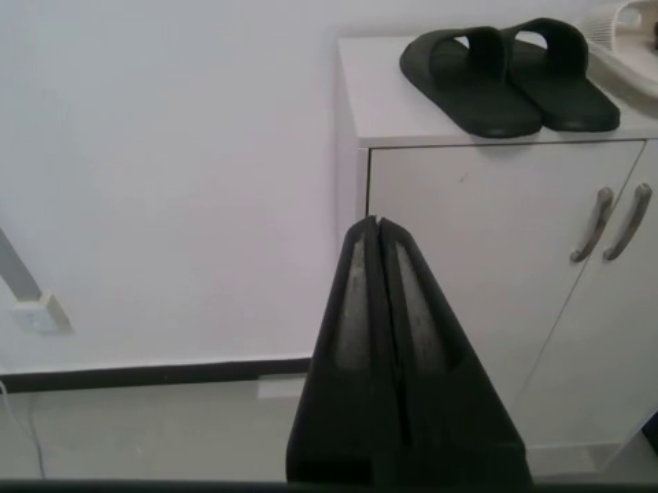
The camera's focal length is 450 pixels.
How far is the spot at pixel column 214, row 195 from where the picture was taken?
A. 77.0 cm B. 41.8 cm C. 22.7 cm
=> A
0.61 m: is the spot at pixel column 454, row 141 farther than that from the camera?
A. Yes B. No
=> B
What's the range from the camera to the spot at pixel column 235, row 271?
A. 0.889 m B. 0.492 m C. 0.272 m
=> A
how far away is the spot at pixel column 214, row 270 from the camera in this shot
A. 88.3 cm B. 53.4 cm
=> A
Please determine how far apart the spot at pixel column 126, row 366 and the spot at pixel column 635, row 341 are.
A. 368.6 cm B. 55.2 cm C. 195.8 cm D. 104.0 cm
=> D
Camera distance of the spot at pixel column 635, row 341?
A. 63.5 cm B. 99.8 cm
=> A
